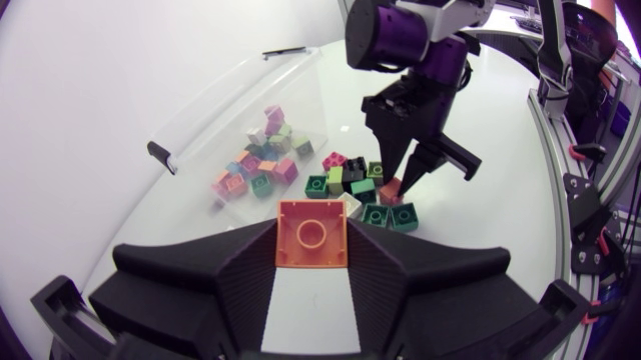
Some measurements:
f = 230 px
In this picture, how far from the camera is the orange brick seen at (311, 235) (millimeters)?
98 millimeters

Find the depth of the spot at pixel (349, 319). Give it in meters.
0.21 meters

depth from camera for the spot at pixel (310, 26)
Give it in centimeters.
102 centimeters

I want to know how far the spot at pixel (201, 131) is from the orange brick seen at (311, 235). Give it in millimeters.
364 millimeters

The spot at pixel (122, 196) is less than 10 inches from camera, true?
No

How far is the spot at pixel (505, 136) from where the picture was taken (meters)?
0.31 meters

